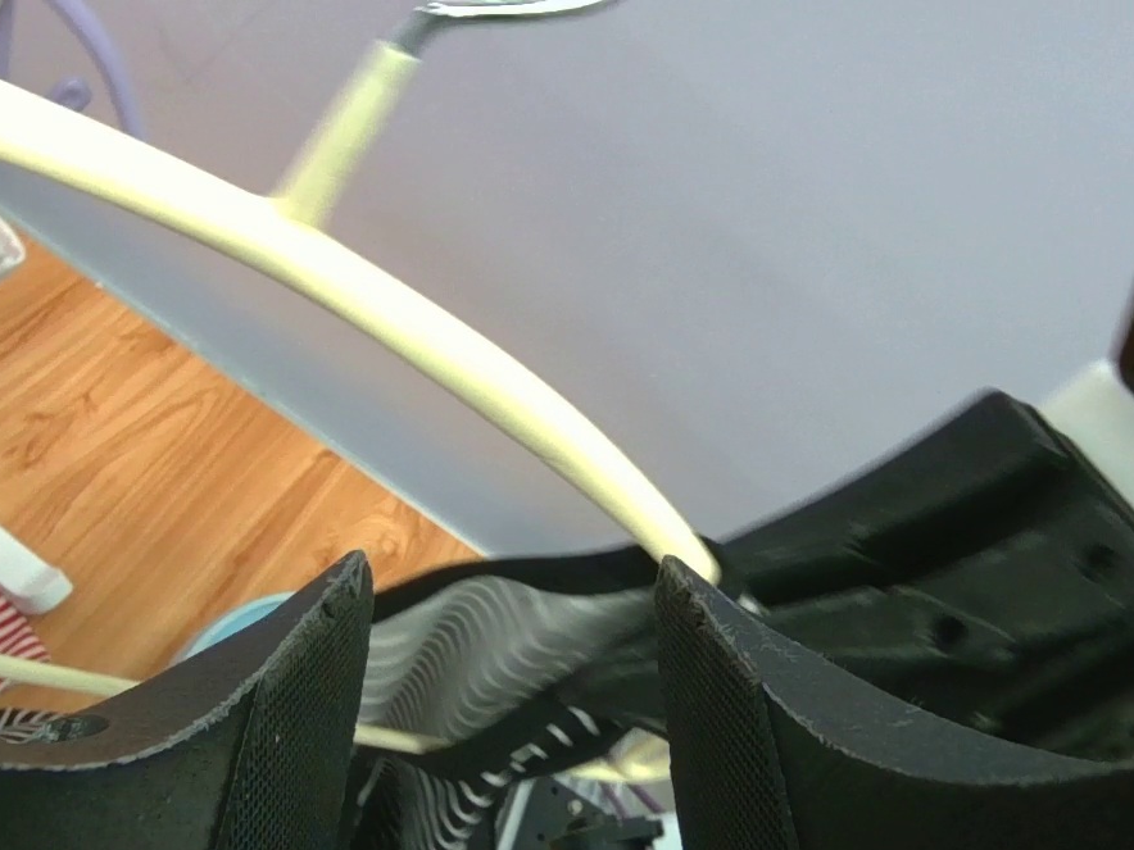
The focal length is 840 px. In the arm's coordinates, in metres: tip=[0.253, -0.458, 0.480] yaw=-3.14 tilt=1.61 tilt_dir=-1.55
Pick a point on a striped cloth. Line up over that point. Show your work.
Striped cloth: pixel (493, 645)
Going straight down, the gripper lands: below the picture
Gap right in the picture ≈ 0.022 m
Gap up in the picture ≈ 0.017 m
Picture right, in the arm's axes = (cos(yaw), sin(yaw)) = (cos(-3.14), sin(-3.14)) = (-1.000, -0.002)
Picture up, in the arm's axes = (-sin(yaw), cos(yaw)) = (0.002, -1.000)
Move = gap right · picture right + gap up · picture up = 0.022 · (-1.000, -0.002) + 0.017 · (0.002, -1.000) = (-0.022, -0.017) m
Target = tip + move = (0.253, -0.458) + (-0.022, -0.017) = (0.231, -0.475) m
Length of the move = √((-0.022)² + (-0.017)²) = 0.028 m
Lined up before the move (within 0.02 m)? 0.028 ≥ 0.02, so no
